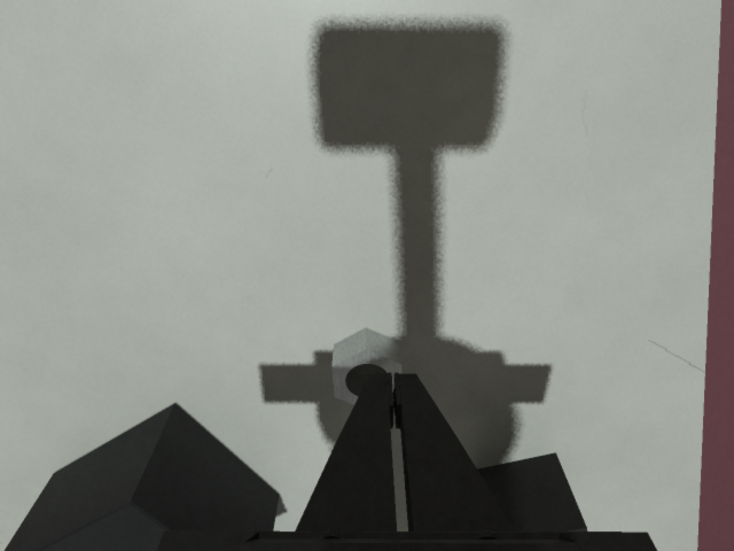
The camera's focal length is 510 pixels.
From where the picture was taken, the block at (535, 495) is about 21.6 cm away.
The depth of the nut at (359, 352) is 18.5 cm.
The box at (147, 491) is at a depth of 18.0 cm.
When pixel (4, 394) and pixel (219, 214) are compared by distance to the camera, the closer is pixel (219, 214).
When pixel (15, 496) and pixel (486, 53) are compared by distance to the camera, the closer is pixel (486, 53).
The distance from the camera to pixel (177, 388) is 21.1 cm.
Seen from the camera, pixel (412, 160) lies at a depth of 16.5 cm.
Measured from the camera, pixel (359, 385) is 20.1 cm away.
